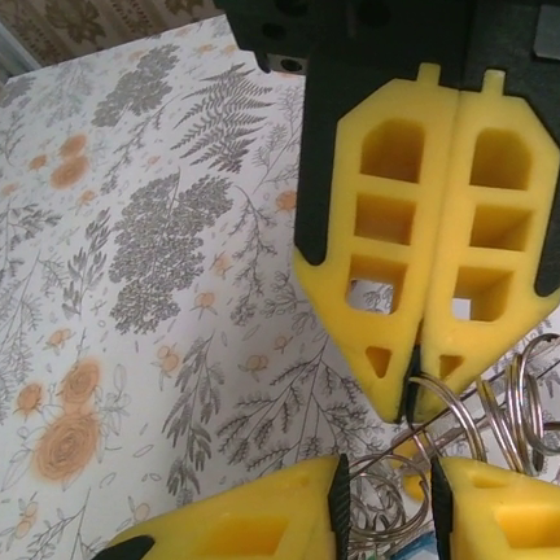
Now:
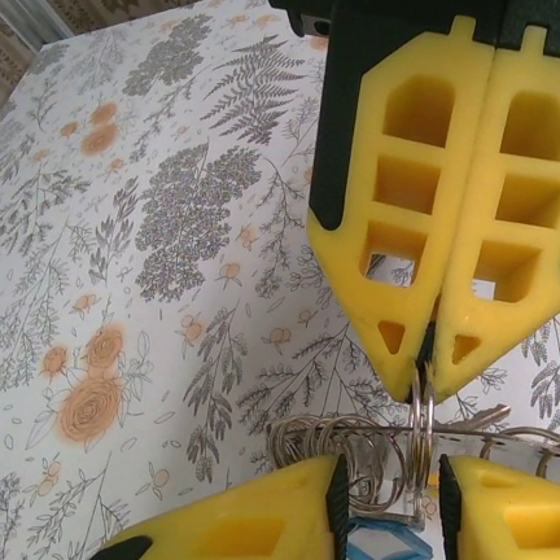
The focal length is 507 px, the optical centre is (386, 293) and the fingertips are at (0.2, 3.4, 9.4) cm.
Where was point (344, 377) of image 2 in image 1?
[321, 402]
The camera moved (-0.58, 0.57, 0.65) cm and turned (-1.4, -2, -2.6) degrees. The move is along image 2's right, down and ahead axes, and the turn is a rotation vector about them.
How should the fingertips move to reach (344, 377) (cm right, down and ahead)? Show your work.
Same point in image 1: (321, 402)
Lens distortion: small
Corrected for the turn = (321, 402) rotated by (1.4, 2, 2.6) degrees = (335, 386)
Shift in x = 335 - 344 = -9 px, too small to triangulate
Depth ≈ 27.6 cm
Right of the camera = (x - centre x) × depth / focal length = (344 - 386) × 27.6 / 507 = -2.3 cm
Down from the camera = (y - centre y) × depth / focal length = (377 - 293) × 27.6 / 507 = 4.6 cm
From the fingertips = (right, down, depth) - fingertips = (-2.3, 4.6, 27.6) - (0.2, 3.4, 9.4) = (-2.5, 1.2, 18.2) cm
Between the fingers? no
